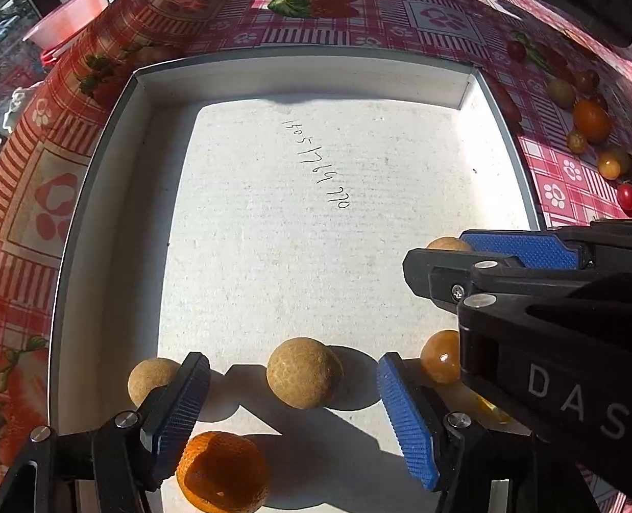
- How far into the scene is the shallow white tray at pixel (105,212), counting from the camera?
- approximately 13.5 centimeters
- What's the distance to pixel (159,195) from the camera position?
- approximately 15.2 centimeters
- Find an orange fruit and give the pixel.
- (222,473)
- At which pixel can you see a tan round fruit, and how far away, in cm?
- (302,372), 10.5 centimeters
- At which pixel can you see the red checked tabletop, and how far away, in cm?
- (316,3), 23.0 centimeters
- Determine the distance from pixel (321,73) to pixel (52,376).
- approximately 21.0 centimeters
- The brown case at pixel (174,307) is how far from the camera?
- no brown case visible
